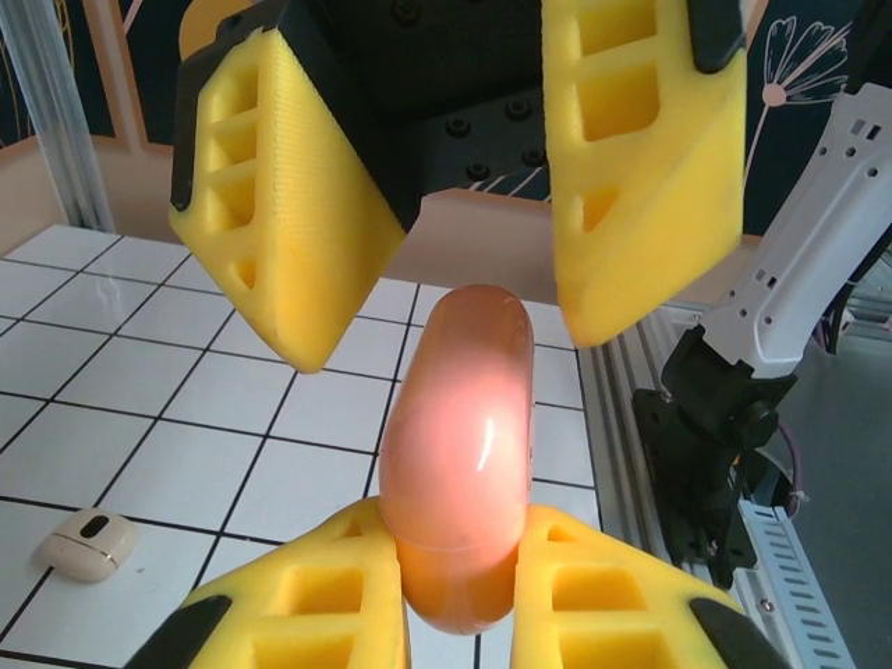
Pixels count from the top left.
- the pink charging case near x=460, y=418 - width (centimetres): 2.1
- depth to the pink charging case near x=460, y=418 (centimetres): 7.3
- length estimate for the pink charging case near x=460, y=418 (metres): 0.058
